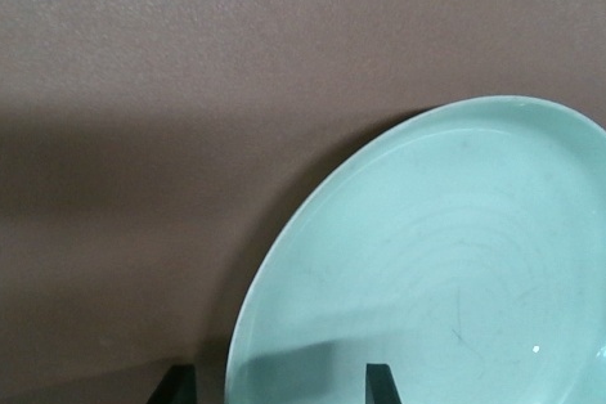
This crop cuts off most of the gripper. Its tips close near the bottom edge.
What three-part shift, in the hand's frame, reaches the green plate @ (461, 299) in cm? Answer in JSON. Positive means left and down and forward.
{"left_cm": -6.8, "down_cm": -2.2, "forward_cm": 2.9}
